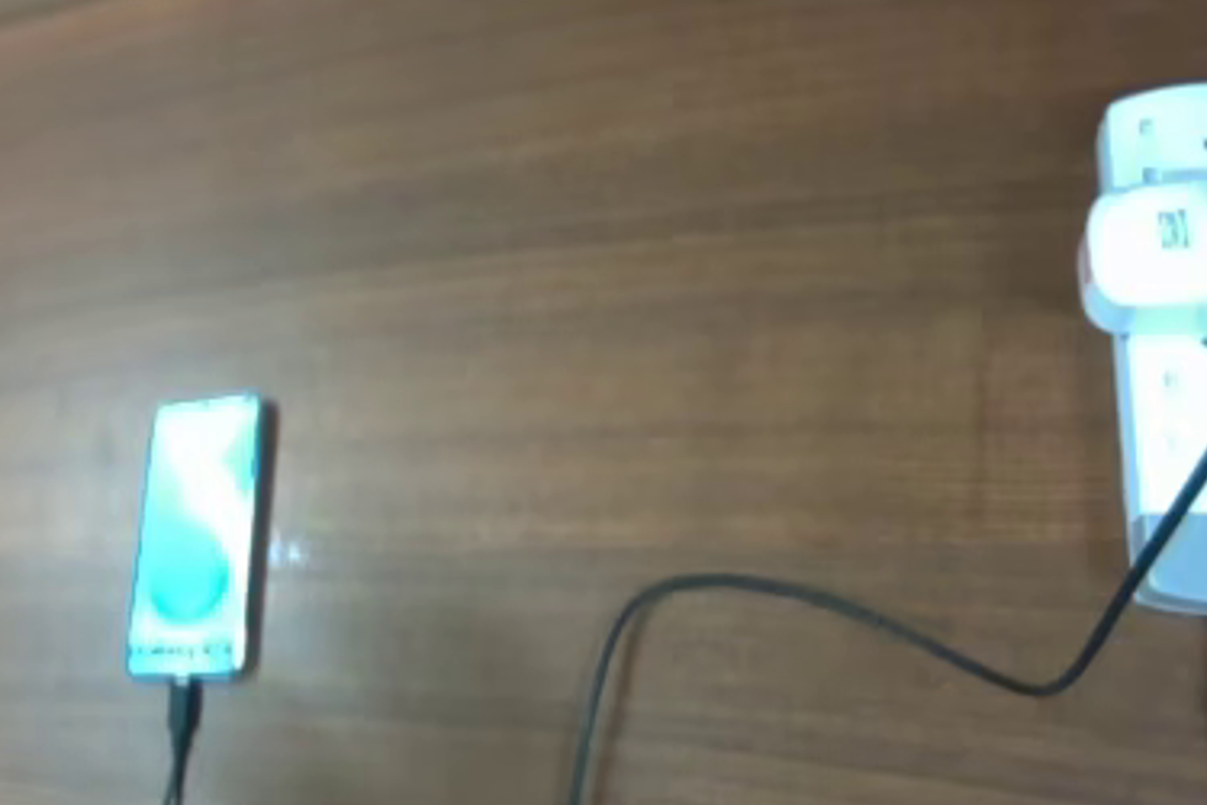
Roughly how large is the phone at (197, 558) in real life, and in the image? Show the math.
True span ≈ 14.7 cm
Opposite edges: (187, 678), (212, 399)
Apparent span = √((212 − 187)² + (678 − 399)²) = 280 px
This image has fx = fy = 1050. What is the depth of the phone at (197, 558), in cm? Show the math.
Distance = focal length × true span ÷ apparent span = 1050 × 14.7 ÷ 280 = 55.1 cm
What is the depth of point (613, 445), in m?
0.479
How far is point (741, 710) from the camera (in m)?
0.427
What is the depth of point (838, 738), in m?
0.411
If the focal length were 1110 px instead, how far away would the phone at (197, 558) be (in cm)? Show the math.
Distance = focal length × true span ÷ apparent span = 1110 × 14.7 ÷ 280 = 58.3 cm
